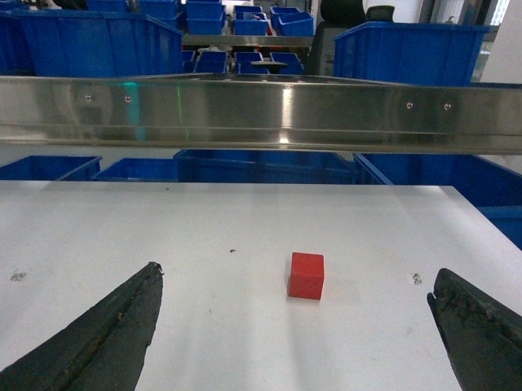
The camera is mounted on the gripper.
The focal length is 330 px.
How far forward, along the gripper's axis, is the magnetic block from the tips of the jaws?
about 0.172 m
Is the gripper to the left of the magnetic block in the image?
yep
